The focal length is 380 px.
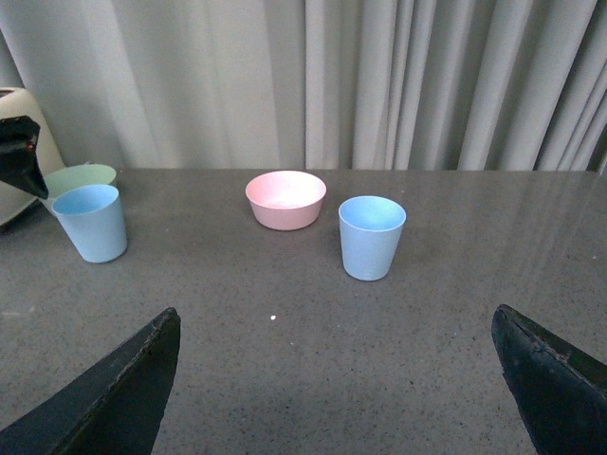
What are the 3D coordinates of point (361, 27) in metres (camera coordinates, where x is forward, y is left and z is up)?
(0.605, -0.094, 0.331)

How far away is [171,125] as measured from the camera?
2.330 feet

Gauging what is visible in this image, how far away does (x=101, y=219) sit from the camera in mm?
458

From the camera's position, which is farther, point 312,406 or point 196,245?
point 196,245

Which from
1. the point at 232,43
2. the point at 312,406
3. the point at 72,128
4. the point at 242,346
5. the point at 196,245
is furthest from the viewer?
the point at 72,128

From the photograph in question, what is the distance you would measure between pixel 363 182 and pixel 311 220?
0.177 meters

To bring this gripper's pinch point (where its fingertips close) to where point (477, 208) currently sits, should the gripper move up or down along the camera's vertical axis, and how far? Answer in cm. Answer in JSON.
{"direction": "up", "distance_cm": 6.2}

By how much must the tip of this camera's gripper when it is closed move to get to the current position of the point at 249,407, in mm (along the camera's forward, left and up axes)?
(226, 55, -130)

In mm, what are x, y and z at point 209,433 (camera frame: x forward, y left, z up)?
(308, 78, -166)

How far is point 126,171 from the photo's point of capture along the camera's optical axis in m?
0.733

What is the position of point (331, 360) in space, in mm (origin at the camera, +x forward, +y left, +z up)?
(367, -27, -126)

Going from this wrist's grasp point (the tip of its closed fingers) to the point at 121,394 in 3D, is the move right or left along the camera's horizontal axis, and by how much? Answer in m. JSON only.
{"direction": "left", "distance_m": 0.043}

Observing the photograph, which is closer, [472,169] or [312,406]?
[312,406]

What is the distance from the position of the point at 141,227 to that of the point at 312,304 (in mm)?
303

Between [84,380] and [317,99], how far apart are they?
0.648m

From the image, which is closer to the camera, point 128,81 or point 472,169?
point 128,81

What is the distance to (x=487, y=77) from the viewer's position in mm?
648

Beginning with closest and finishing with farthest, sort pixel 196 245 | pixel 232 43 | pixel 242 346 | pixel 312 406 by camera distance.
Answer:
pixel 312 406 → pixel 242 346 → pixel 196 245 → pixel 232 43

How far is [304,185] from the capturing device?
61.7 cm

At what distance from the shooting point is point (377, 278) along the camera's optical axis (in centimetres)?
46.2

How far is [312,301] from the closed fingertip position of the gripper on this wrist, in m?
0.339

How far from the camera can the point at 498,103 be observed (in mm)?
661

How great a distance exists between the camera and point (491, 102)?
66.1cm

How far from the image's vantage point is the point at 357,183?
69.1cm

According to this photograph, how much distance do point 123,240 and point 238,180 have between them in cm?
25.0

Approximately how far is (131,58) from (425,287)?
585 millimetres

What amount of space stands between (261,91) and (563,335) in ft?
1.853
